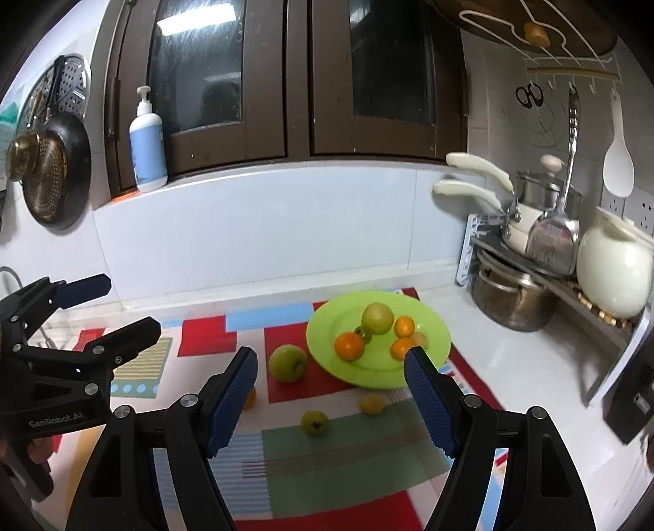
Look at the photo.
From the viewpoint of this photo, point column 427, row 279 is 49.8 centimeters away.
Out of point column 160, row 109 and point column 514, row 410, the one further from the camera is point column 160, row 109.
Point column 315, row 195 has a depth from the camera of 38.4 centimeters.
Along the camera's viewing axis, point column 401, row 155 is 44.6 centimeters out.
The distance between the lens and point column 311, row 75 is 34.2 centimeters.
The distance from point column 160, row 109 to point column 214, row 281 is 35.2 centimeters.
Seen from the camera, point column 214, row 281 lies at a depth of 41.0 centimeters.
